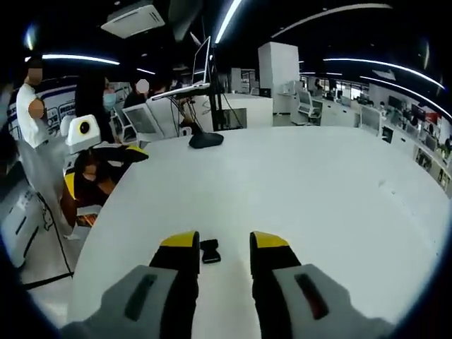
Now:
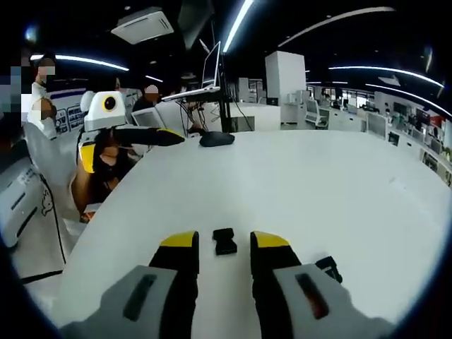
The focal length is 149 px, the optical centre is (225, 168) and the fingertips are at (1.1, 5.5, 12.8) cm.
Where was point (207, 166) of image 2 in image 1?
[199, 168]
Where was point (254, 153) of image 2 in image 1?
[245, 155]
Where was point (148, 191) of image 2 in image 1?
[143, 196]
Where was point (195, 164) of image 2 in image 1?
[186, 166]
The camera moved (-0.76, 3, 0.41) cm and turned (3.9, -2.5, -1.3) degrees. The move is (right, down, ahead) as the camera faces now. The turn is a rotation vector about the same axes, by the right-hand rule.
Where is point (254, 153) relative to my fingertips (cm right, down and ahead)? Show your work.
In image 1: (245, 155)
Lens distortion: small
Corrected for the turn = (245, 155) rotated by (-3.9, 2.5, 1.3) degrees = (252, 166)
Parallax in y = 166 - 153 = 13 px
Pixels from centre = 166 - 168 = -2 px
Depth = (focal length * move down - pixels from centre * move ahead) / parallax = (149 * 3 - (-2) * 0.41) / 13 = (447 - (-0.82)) / 13 = 447.82 / 13 = 34.4 cm
Right of the camera ~ 6.8 cm
Down from the camera ~ -3.6 cm
Offset = (right, down, depth) - fingertips = (6.8, -3.6, 34.4) - (1.1, 5.5, 12.8) = (5.7, -9.1, 21.6) cm
If I closed now, would that point be between the fingertips? no
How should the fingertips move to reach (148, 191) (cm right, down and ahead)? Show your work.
In image 1: (143, 196)
Lens distortion: too large to triangulate
Depth ~ 23.2 cm
Right of the camera ~ -13.3 cm
Down from the camera ~ 3.8 cm
Offset = (right, down, depth) - fingertips = (-13.3, 3.8, 23.2) - (1.1, 5.5, 12.8) = (-14.4, -1.7, 10.4) cm
If I closed now, would that point be between the fingertips? no
